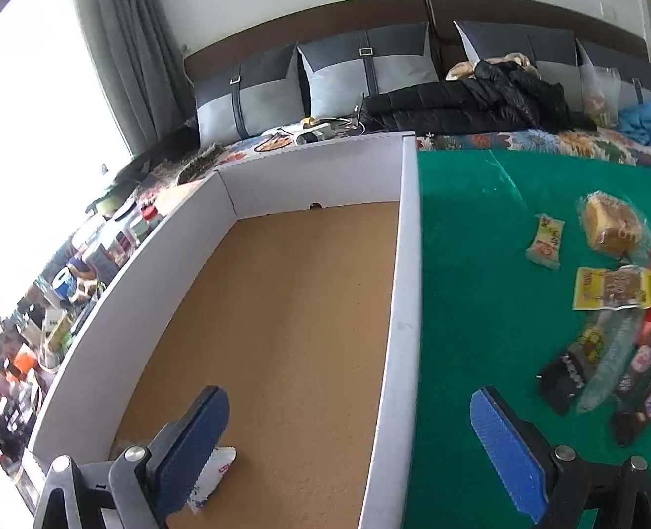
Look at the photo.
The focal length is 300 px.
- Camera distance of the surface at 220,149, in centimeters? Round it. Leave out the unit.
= 126
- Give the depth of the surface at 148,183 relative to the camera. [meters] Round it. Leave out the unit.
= 1.20
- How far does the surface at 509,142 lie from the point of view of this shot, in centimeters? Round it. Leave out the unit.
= 72
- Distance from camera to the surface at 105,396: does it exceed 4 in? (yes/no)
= yes
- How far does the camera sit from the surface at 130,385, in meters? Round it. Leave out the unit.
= 0.27
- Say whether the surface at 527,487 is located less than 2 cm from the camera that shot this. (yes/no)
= no
